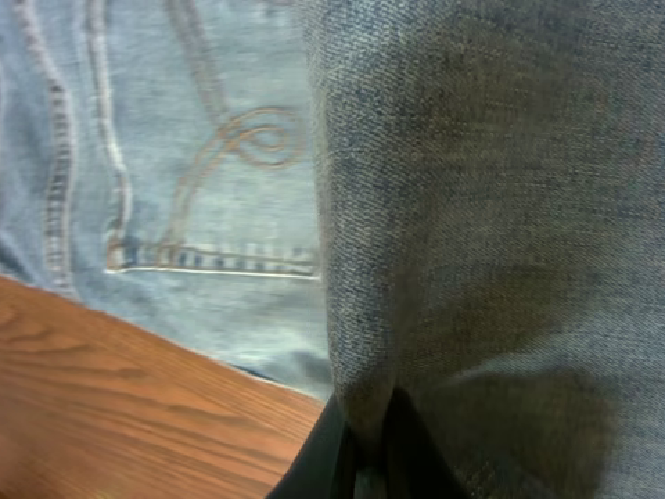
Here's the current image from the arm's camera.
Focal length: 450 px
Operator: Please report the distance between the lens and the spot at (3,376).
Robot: 35.7 centimetres
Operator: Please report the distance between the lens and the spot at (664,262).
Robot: 14.3 centimetres
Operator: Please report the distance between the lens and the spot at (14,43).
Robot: 23.5 centimetres
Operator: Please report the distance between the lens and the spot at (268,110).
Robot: 18.8 centimetres
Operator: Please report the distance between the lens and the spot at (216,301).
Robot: 21.6 centimetres
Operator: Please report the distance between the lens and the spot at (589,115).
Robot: 13.7 centimetres
